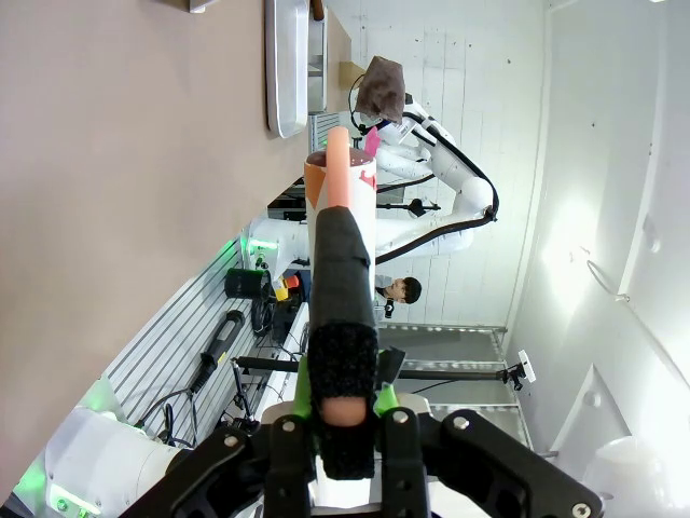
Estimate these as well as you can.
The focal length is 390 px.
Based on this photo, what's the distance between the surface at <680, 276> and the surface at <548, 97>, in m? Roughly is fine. 2.63m or so.
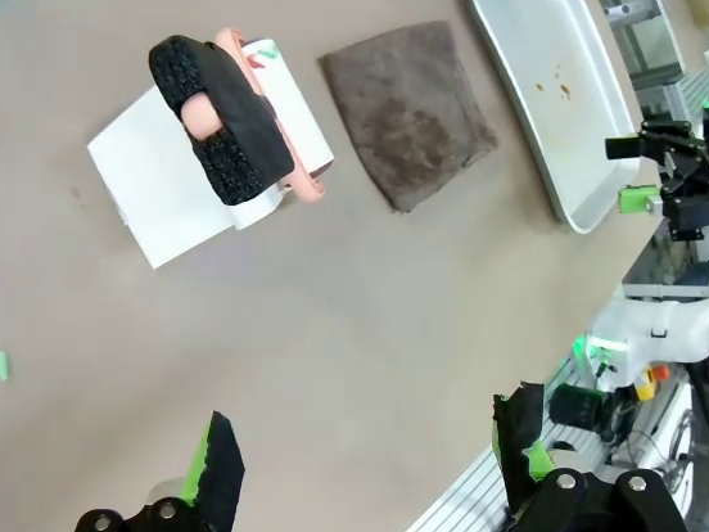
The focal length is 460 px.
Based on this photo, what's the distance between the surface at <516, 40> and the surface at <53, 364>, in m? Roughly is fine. 0.62m or so.
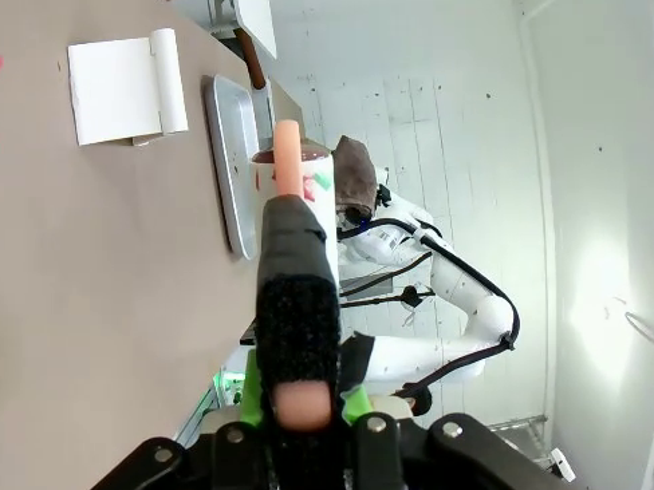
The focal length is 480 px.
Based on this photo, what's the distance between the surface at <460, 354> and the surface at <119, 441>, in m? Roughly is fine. 0.88m or so.
